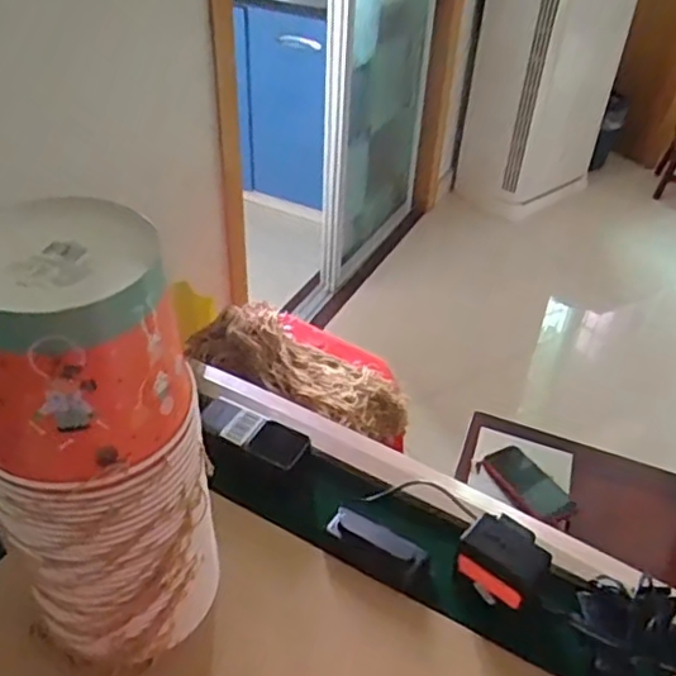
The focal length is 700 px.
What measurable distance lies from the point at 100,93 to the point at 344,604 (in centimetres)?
101.6

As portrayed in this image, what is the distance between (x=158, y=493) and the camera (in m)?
0.507

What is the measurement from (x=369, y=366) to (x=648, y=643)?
0.609 metres

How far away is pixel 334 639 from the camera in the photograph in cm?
66.1

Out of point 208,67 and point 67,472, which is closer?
point 67,472

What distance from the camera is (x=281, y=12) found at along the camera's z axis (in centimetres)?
205.6

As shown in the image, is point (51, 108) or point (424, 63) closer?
point (51, 108)

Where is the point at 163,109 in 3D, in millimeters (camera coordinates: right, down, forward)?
(-332, -434, 1323)

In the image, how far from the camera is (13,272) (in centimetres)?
43.5

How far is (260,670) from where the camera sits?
2.117 ft

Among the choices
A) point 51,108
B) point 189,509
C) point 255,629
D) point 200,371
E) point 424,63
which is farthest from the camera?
point 424,63

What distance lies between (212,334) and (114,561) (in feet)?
2.042

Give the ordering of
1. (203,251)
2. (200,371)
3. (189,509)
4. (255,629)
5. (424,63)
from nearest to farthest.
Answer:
(189,509)
(255,629)
(200,371)
(203,251)
(424,63)

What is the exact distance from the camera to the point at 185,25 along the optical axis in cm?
124.5

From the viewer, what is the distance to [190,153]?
1.393 meters

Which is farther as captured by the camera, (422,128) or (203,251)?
(422,128)

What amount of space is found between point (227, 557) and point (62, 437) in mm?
305

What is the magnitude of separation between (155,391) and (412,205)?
2155 mm

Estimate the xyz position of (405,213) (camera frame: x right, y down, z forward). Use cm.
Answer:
(23.9, -44.3, 250.1)

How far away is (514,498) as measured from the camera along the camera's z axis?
118.5 cm

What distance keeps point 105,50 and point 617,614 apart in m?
1.173

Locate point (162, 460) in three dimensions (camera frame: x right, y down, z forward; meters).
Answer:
(-0.122, 0.085, 0.489)

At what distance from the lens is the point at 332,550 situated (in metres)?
0.711
